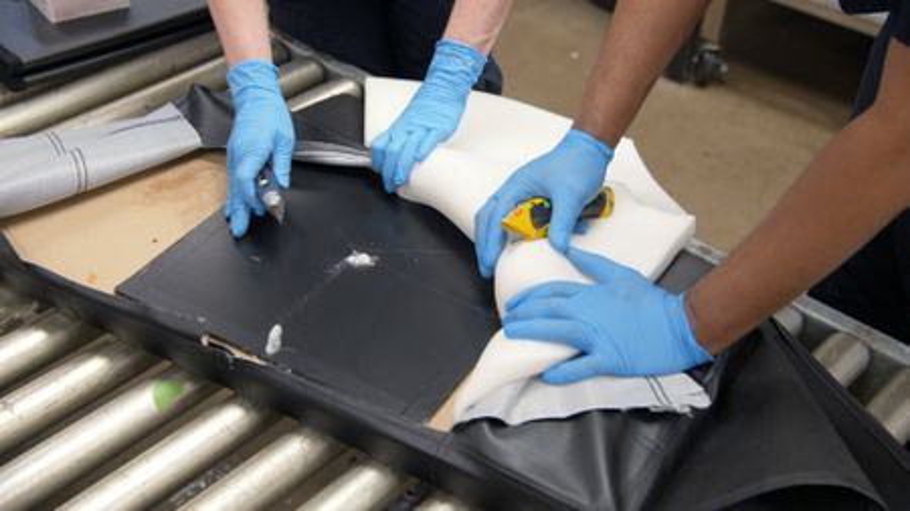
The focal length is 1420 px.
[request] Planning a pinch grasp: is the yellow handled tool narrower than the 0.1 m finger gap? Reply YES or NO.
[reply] YES
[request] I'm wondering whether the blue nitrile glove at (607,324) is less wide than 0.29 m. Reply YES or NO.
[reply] YES
